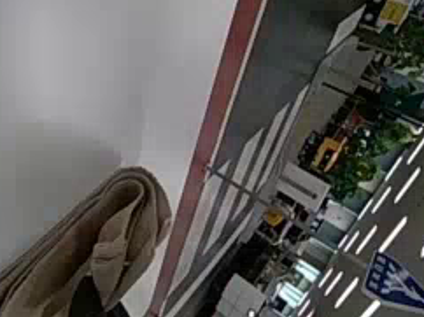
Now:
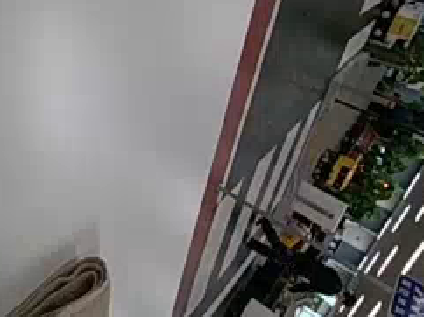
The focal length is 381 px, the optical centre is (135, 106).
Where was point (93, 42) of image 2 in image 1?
[84, 22]
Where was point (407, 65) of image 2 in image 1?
[395, 50]
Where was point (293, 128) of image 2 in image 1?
[280, 111]
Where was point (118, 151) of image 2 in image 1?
[106, 127]
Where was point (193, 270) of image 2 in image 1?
[179, 246]
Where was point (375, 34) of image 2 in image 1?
[366, 18]
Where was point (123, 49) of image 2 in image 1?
[112, 30]
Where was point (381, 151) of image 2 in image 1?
[365, 134]
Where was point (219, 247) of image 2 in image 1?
[205, 225]
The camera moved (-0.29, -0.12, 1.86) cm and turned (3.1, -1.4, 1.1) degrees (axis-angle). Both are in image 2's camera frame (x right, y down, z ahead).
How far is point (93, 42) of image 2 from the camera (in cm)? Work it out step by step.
Match in image 1: (84, 22)
Lens distortion: small
Corrected for the turn = (84, 22) rotated by (-3.1, 1.4, -1.1) degrees = (93, 44)
Parallax in y = 44 - 42 = 2 px, too small to triangulate
Depth by eye ≈ 28.5 cm
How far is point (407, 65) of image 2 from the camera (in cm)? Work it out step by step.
Match in image 1: (395, 50)
Lens distortion: small
Corrected for the turn = (395, 50) rotated by (-3.1, 1.4, -1.1) degrees = (406, 65)
Parallax in x = 406 - 407 = -1 px, too small to triangulate
Depth by eye ≈ 711.3 cm
